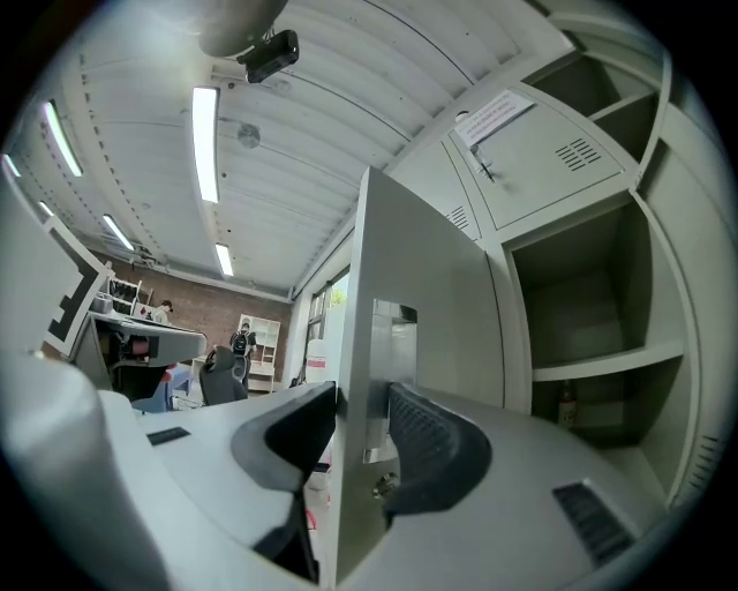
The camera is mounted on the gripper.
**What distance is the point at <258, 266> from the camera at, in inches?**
132.2 in.

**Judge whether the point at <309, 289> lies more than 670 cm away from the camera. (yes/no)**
No.

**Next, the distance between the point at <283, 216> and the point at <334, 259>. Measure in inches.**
37.8 in.

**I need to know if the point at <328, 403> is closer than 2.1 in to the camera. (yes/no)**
No.

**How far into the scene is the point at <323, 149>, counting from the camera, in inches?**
51.3 in.

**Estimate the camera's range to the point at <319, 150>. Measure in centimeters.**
131.1 cm.

